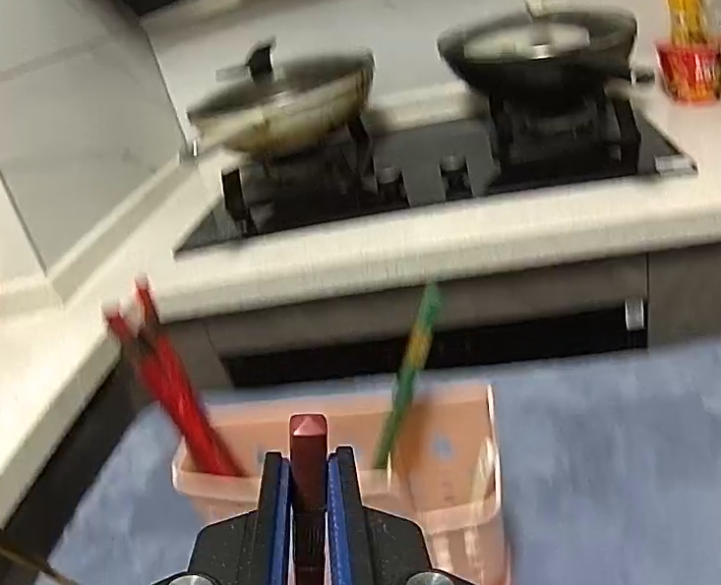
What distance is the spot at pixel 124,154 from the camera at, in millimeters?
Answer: ~1072 mm
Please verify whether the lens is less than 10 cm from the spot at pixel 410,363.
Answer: no
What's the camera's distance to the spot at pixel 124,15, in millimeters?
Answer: ~1112 mm
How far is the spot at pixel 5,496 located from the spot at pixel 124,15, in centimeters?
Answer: ~99.6 cm
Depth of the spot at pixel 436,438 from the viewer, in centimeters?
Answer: ~36.4 cm
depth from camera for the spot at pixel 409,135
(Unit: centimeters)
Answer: ~112.1 cm
